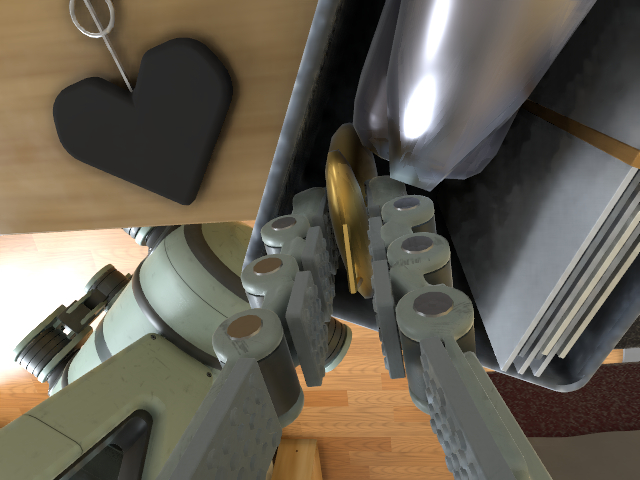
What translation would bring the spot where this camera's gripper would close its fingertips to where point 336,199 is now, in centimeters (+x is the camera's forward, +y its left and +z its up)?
(-1.3, 0.5, 1.0)

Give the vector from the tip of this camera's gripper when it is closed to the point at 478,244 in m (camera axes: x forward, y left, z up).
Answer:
(0.044, -0.056, -0.003)

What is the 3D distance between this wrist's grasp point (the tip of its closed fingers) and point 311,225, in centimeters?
1.5

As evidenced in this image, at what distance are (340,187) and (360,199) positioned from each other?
12mm

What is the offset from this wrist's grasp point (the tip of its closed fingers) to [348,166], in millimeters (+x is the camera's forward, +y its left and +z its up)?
(-7, 2, 21)

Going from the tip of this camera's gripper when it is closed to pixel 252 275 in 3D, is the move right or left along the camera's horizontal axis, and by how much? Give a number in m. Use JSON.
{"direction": "left", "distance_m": 0.027}

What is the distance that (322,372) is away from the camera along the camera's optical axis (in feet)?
0.359

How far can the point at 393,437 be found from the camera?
1.507m

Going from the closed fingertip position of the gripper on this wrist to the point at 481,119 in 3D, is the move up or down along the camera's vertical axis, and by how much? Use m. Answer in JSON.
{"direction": "up", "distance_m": 0.030}

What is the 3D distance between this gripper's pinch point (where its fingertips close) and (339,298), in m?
0.030

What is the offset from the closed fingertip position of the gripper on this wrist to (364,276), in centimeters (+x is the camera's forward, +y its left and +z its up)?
(0.1, -0.4, -1.3)

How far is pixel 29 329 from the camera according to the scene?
4.837 feet

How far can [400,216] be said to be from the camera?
128mm

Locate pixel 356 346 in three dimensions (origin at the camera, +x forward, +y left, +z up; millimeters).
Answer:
(1372, -108, -315)

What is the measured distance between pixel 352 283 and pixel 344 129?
2.99 inches

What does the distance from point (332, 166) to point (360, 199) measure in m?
0.016

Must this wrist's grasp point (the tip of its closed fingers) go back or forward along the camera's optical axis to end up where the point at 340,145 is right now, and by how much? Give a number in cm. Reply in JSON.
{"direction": "forward", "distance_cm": 2.2}

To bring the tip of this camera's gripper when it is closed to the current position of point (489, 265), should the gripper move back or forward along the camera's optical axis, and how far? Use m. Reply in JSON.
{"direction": "forward", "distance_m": 0.026}

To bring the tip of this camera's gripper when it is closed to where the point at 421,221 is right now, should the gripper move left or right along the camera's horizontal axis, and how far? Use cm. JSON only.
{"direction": "right", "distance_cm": 1.8}

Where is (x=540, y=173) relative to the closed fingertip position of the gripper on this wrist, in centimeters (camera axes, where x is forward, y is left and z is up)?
(1.0, -6.6, 2.1)
